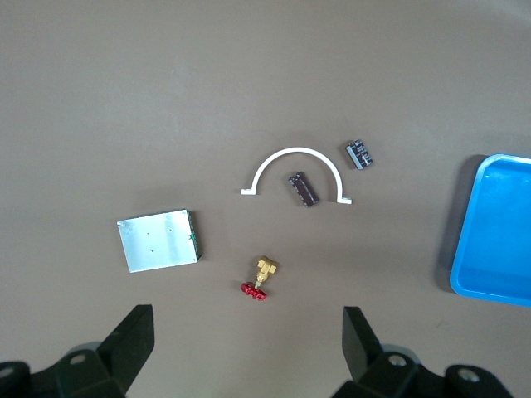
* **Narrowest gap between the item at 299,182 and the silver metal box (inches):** 7.3 inches
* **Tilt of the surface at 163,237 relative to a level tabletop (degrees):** 1 degree
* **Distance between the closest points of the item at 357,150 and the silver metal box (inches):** 11.7 inches
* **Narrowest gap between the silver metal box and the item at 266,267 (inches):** 4.3 inches
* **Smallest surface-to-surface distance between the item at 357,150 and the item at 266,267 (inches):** 9.0 inches
